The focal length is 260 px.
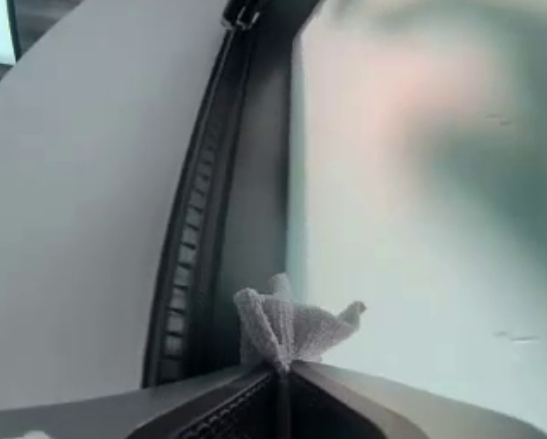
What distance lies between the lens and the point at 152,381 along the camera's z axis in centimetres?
12.3

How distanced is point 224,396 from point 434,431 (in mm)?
63

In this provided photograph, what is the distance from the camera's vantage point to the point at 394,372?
0.335 ft

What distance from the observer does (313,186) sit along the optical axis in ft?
0.671

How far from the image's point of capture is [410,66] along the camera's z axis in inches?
5.68

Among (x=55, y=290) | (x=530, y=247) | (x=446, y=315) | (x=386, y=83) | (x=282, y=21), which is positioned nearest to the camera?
(x=530, y=247)

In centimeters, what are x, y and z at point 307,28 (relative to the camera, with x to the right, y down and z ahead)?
(4.4, -27.6, 33.1)

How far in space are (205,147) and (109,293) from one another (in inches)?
6.94

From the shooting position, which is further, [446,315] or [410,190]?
[410,190]

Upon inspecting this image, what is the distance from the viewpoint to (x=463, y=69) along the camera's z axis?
0.109 meters

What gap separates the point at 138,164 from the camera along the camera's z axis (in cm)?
30.1

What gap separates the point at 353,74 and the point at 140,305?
0.962 ft

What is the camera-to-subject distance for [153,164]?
0.309 m

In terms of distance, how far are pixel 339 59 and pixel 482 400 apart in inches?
10.70

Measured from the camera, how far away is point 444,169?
111 millimetres

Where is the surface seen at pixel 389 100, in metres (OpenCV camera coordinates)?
(0.075, -0.079, 0.155)

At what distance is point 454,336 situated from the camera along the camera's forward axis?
0.085 meters

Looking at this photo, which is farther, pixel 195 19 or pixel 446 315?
pixel 195 19

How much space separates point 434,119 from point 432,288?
0.088 m

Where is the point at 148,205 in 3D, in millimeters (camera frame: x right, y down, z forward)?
(-144, -17, 287)

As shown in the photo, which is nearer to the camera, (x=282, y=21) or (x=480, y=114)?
(x=480, y=114)

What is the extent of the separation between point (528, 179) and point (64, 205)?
37.1cm

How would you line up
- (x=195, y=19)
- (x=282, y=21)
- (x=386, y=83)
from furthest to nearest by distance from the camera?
(x=195, y=19) → (x=282, y=21) → (x=386, y=83)
